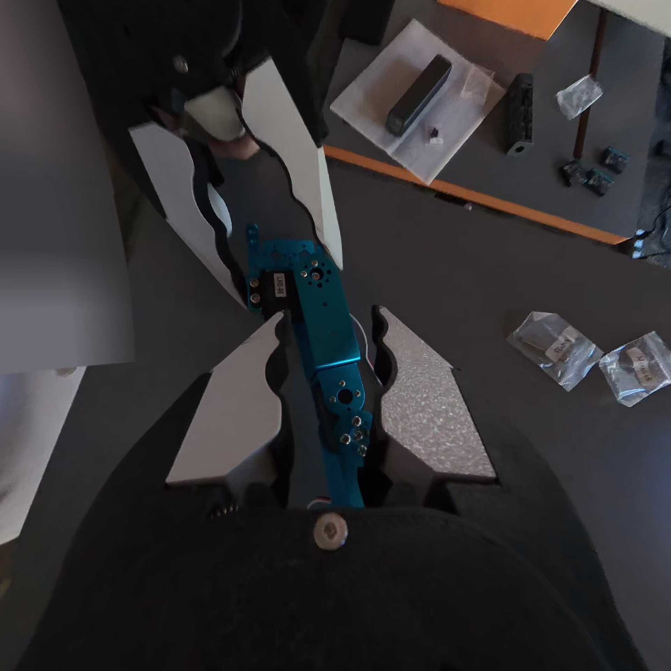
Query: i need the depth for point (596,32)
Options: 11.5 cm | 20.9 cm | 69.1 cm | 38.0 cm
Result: 69.1 cm
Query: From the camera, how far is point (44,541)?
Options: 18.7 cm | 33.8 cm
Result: 18.7 cm
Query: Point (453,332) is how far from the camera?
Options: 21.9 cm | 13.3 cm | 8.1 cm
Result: 21.9 cm
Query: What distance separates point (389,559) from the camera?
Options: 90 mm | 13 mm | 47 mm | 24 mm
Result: 47 mm
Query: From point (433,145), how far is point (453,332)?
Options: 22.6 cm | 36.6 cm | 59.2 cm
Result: 59.2 cm
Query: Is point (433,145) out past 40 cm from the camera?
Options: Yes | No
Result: Yes
